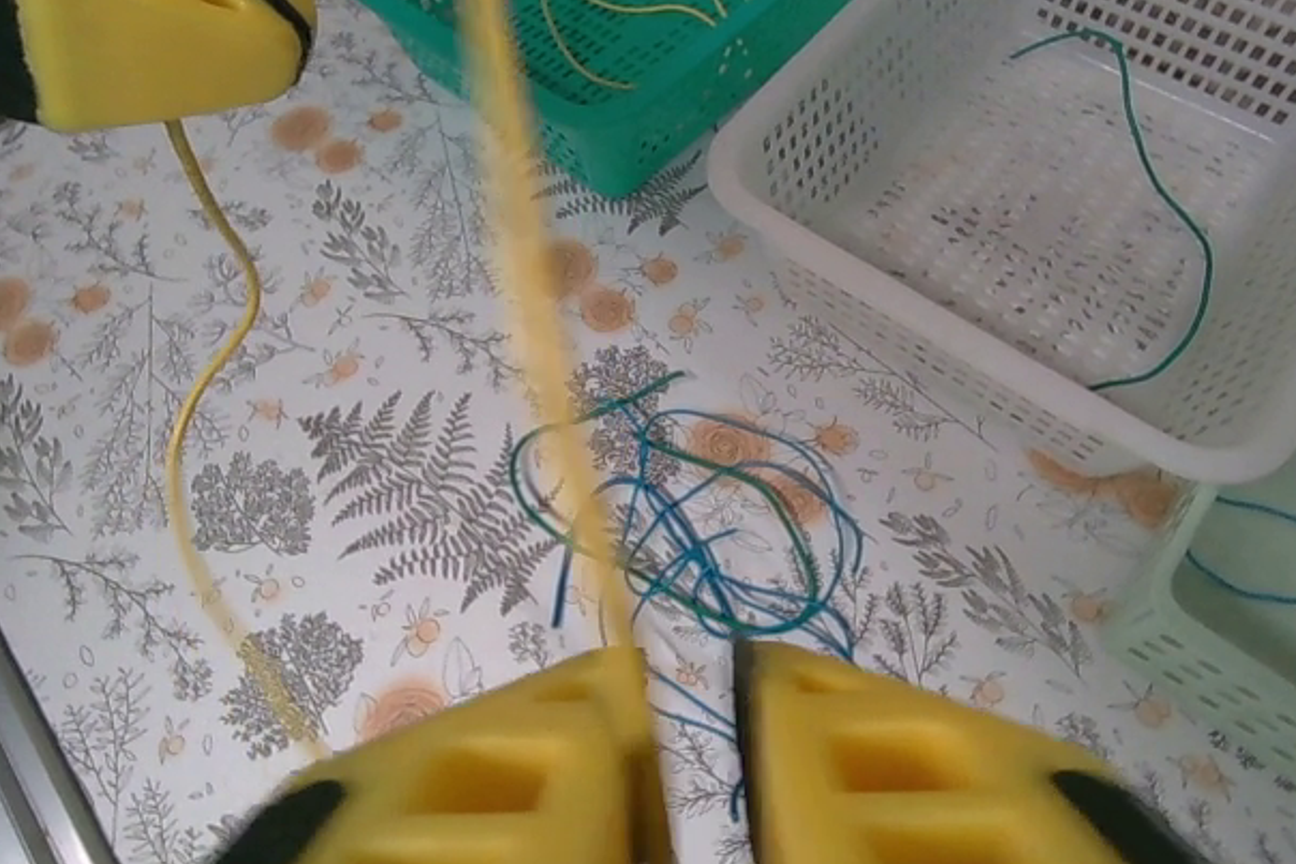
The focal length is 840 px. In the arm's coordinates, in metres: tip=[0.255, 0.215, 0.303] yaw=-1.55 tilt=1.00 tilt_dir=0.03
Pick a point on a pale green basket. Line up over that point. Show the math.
Pale green basket: at (1269, 674)
Spot straight below the gripper: (705, 829)
Error right in the picture: about 0.195 m
Error up in the picture: about 0.038 m
Picture right, in the arm's axes = (cos(yaw), sin(yaw)) = (cos(-1.55), sin(-1.55)) = (0.021, -1.000)
Picture up, in the arm's axes = (-sin(yaw), cos(yaw)) = (1.000, 0.021)
Move = error right * picture right + error up * picture up = 0.195 * (0.021, -1.000) + 0.038 * (1.000, 0.021) = (0.042, -0.194) m
New position = tip + move = (0.255, 0.215) + (0.042, -0.194) = (0.297, 0.021) m
Length of the move = sqrt(0.042^2 + (-0.194)^2) = 0.198 m
Lined up to begin with (within 0.02 m)? 0.198 >= 0.02, so no
